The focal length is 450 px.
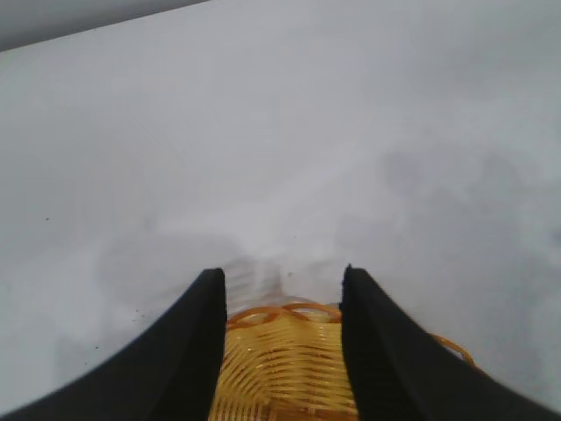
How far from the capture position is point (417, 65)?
317mm

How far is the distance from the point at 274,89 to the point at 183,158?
0.252ft

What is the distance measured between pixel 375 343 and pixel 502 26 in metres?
0.319

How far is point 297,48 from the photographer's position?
31.3 centimetres

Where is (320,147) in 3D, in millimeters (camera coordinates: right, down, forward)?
(26, -41, 297)

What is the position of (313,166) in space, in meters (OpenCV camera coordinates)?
(0.021, -0.029, 0.294)

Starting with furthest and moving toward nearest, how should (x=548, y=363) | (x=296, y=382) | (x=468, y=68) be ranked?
(x=468, y=68) → (x=548, y=363) → (x=296, y=382)

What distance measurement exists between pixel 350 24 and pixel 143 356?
0.970 feet

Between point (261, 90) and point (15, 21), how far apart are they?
0.191m

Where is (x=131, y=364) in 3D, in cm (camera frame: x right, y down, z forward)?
(-2.5, 2.6, 7.7)

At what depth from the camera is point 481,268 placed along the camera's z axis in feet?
0.928

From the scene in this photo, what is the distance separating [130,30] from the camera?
1.028 ft

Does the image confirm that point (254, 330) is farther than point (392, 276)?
No

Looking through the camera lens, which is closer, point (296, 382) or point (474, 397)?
point (474, 397)

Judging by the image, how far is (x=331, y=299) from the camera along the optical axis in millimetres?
275

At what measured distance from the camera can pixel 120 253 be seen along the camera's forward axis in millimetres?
278

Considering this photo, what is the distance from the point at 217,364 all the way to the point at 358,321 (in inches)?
1.41

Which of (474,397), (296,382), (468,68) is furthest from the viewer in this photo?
(468,68)

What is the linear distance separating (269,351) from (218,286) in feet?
0.471

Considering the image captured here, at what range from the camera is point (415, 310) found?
0.902 feet

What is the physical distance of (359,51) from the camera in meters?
0.314

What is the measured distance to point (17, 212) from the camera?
281mm

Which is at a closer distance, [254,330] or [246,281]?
[254,330]
